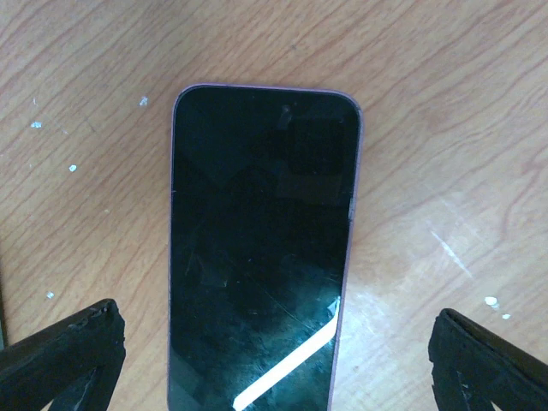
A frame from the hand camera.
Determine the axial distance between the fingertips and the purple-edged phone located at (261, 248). 1.5 in
